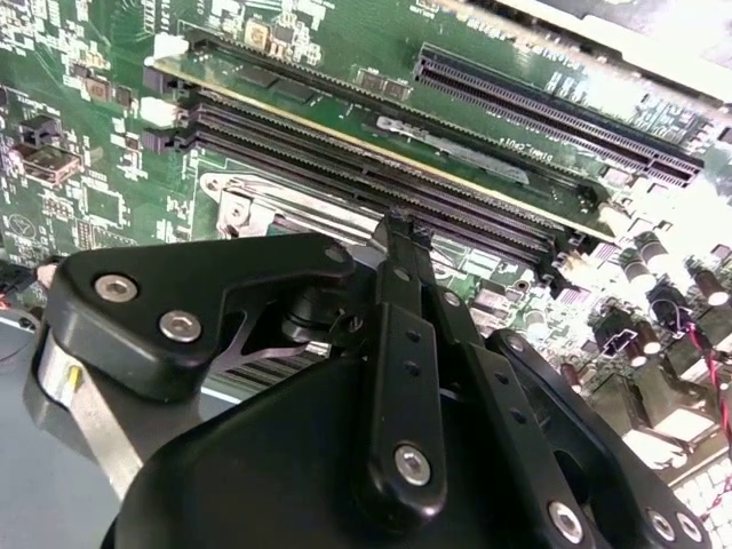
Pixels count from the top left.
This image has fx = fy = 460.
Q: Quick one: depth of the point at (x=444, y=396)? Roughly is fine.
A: ~9 centimetres.
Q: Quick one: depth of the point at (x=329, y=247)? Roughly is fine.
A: ~11 centimetres.
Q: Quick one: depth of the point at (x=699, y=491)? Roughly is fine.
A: ~17 centimetres.
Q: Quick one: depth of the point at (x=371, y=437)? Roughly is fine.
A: ~6 centimetres.
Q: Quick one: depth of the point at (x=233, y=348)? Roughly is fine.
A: ~9 centimetres.
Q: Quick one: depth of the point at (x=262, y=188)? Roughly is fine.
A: ~17 centimetres.
